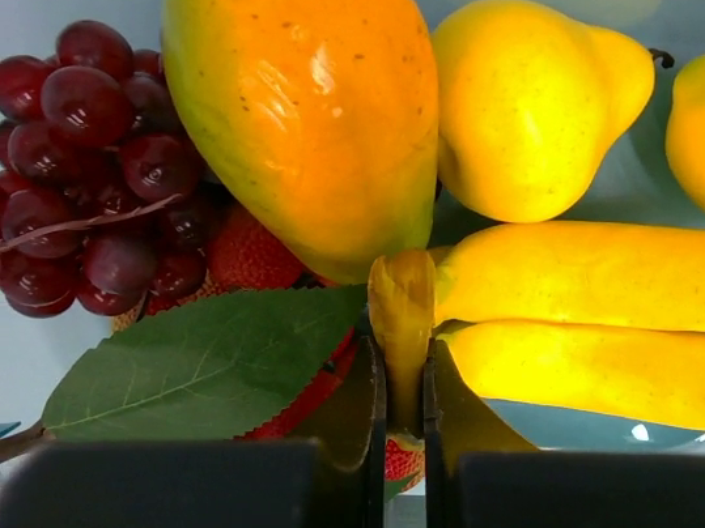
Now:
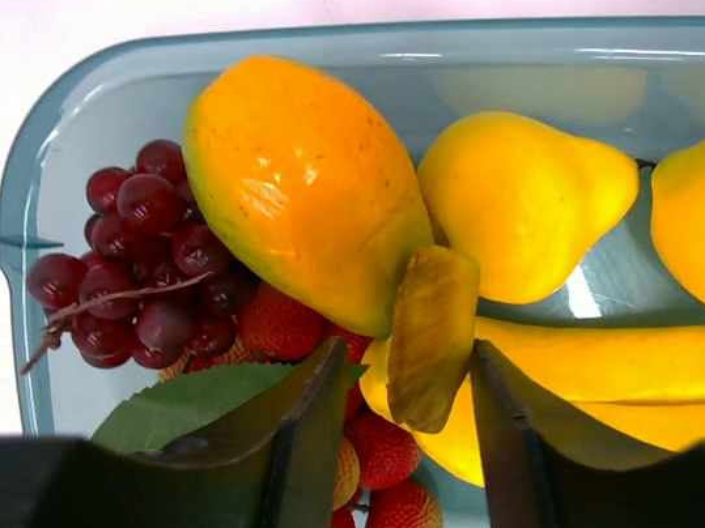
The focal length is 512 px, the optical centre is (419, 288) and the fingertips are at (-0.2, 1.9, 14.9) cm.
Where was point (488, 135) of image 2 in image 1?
[504, 25]
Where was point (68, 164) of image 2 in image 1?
out of view
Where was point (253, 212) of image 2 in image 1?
[256, 108]
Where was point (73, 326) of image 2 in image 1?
[0, 268]
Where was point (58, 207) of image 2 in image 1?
out of view
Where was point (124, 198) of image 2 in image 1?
[53, 97]
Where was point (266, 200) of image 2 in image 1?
[277, 97]
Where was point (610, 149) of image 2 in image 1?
[627, 40]
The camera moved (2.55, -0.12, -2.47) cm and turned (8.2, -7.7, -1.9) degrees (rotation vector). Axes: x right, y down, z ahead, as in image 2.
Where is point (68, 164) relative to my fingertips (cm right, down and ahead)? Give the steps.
Same point in image 1: out of view, so can't triangulate
Depth by eye ~ 19.8 cm
Right of the camera ~ -13.8 cm
Down from the camera ~ -4.9 cm
Offset = (right, down, depth) - fingertips = (-13.8, -4.9, 19.8) - (-0.2, 1.9, 14.9) = (-13.6, -6.8, 4.9) cm
Between the fingers? no
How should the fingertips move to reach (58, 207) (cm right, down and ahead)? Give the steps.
Same point in image 1: out of view, so can't triangulate
Depth by eye ~ 20.2 cm
Right of the camera ~ -14.5 cm
Down from the camera ~ -3.3 cm
Offset = (right, down, depth) - fingertips = (-14.5, -3.3, 20.2) - (-0.2, 1.9, 14.9) = (-14.3, -5.2, 5.3) cm
Between the fingers? no
